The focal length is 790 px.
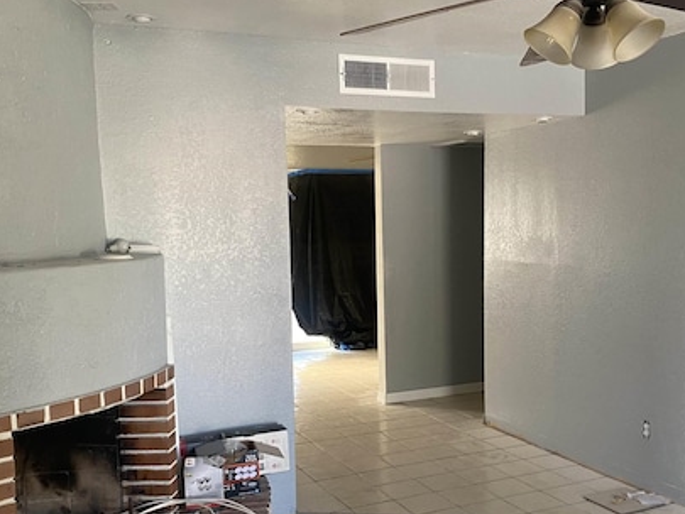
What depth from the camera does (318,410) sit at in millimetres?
6242

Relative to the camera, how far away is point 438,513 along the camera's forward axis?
3867 millimetres

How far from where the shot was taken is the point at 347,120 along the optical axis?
4.43m

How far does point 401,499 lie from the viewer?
409 centimetres

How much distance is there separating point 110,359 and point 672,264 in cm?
266

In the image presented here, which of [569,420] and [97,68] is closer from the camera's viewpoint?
[97,68]

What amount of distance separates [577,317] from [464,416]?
1.60 meters

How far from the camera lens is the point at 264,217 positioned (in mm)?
3780

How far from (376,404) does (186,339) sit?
2942mm

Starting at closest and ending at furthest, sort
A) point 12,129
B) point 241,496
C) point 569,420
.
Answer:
1. point 12,129
2. point 241,496
3. point 569,420

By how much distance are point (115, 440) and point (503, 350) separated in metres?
2.90

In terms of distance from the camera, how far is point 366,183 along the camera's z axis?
9.72 meters

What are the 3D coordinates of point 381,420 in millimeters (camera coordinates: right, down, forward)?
(290, 1211, 5822)

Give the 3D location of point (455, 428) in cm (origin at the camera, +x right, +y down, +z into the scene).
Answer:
(80, 121, 548)

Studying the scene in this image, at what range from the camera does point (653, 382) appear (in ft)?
13.0

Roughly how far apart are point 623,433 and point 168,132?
2.82 metres

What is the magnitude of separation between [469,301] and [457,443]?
1666mm

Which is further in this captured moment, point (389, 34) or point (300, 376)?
point (300, 376)

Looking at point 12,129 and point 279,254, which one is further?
point 279,254

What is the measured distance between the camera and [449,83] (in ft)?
13.4

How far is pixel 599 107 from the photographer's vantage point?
429cm

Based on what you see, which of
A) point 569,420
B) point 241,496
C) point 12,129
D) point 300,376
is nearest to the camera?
point 12,129

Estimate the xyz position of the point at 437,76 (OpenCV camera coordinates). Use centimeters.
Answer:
(49, -92, 407)
